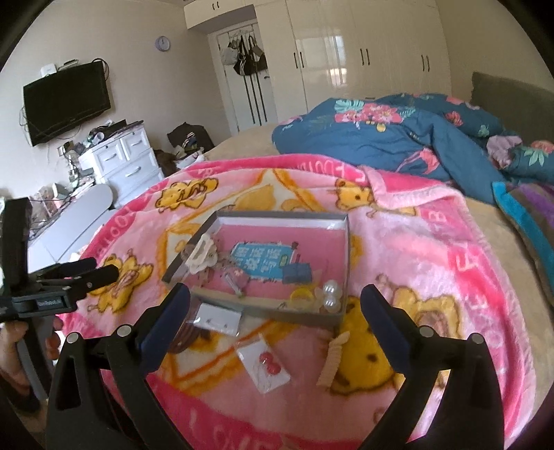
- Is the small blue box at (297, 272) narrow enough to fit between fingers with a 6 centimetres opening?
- Yep
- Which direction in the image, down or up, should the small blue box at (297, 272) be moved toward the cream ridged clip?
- Down
